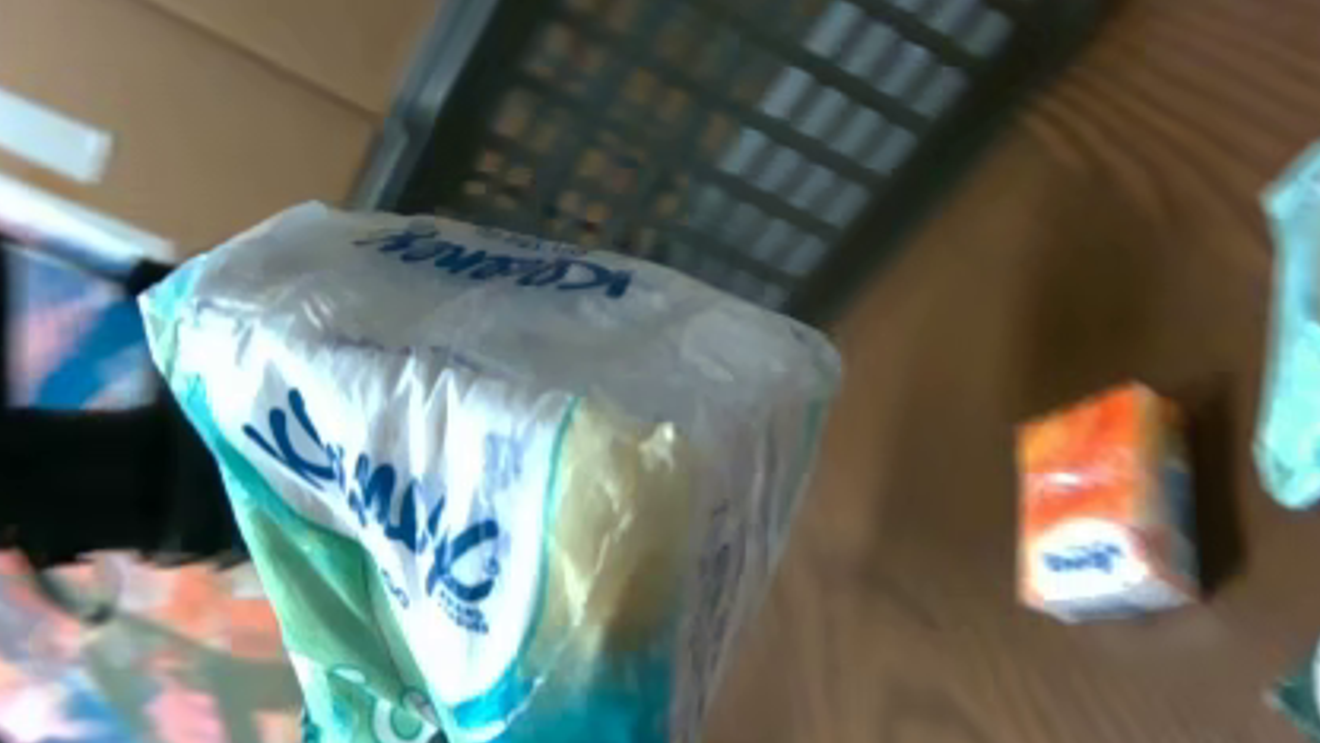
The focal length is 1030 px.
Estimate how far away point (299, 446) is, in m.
0.087
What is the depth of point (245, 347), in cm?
8.8
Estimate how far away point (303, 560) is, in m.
0.097
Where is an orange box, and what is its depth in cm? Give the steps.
Position in the image: (1102, 547)
Edge pixels: (1093, 397), (1111, 613)
Size in pixels = sqrt((1111 - 1093)^2 + (613 - 397)^2) = 217 px
Real size ≈ 7.6 cm
Depth = focal length * real size / size in pixels = 1030 * 7.6 / 217 = 36.1 cm
